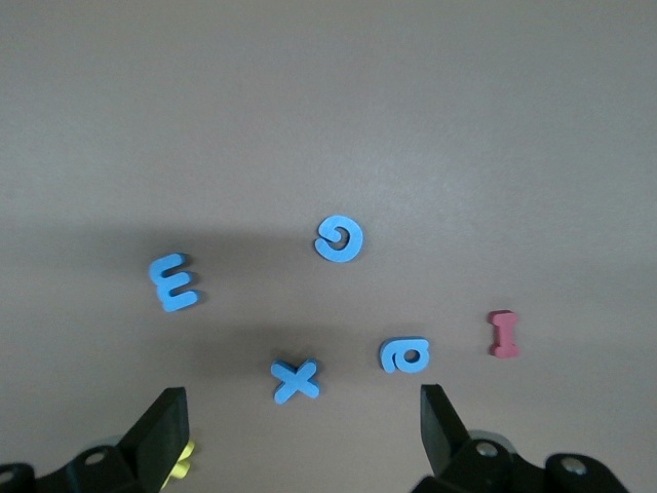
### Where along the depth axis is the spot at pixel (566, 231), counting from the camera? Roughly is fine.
27 centimetres

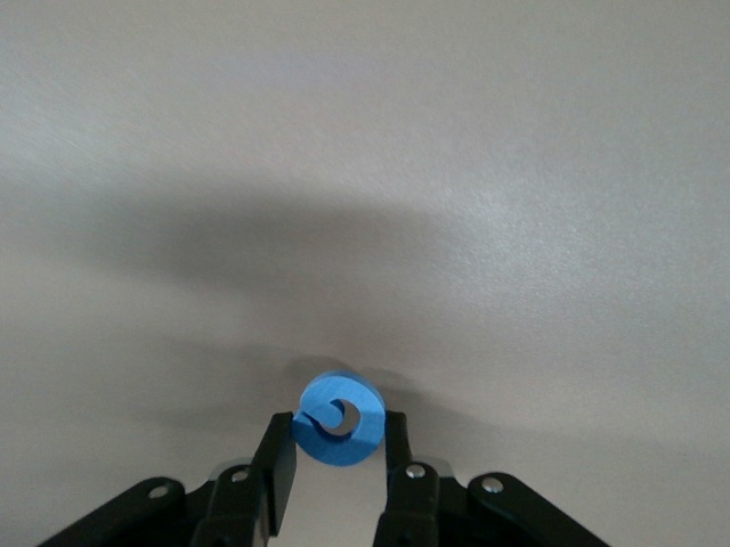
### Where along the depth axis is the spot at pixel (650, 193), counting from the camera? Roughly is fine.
16 centimetres

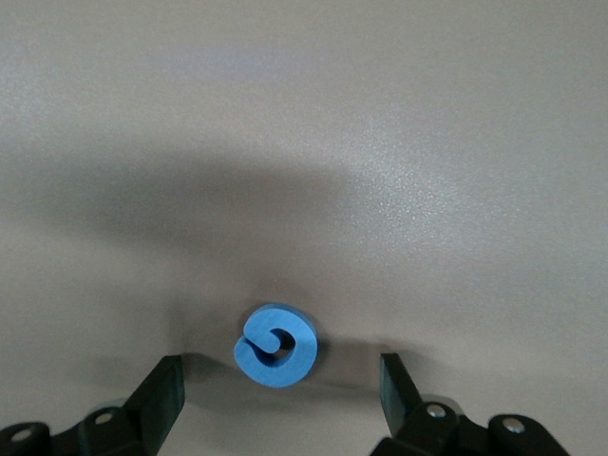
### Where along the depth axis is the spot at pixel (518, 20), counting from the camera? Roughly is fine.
14 centimetres

